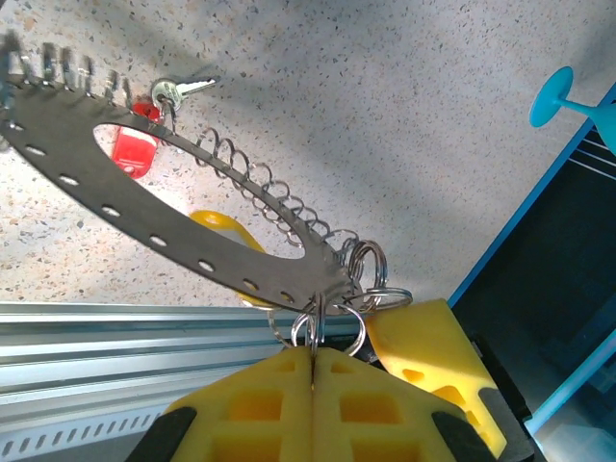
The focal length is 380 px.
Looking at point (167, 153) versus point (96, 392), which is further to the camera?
point (96, 392)

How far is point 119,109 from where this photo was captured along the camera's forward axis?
0.660 feet

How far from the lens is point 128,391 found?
336 millimetres

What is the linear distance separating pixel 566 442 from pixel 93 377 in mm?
668

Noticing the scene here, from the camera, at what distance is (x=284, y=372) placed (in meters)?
0.077

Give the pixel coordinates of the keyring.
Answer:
(135, 207)

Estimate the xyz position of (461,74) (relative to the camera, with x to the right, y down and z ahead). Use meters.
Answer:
(0.144, -0.146, 0.348)

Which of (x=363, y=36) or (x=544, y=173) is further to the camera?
(x=544, y=173)

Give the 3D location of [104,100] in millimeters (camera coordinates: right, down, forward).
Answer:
(-107, -69, 196)

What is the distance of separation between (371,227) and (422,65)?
0.166 m

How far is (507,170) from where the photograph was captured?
51.3 centimetres

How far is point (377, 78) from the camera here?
0.296 metres

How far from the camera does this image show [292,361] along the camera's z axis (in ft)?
0.267

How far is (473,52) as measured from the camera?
1.118 feet

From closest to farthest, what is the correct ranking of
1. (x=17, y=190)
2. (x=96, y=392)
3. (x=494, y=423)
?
(x=494, y=423) < (x=17, y=190) < (x=96, y=392)

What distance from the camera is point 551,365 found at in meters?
0.599

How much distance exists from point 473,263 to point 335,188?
39.9cm

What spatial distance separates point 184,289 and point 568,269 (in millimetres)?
606
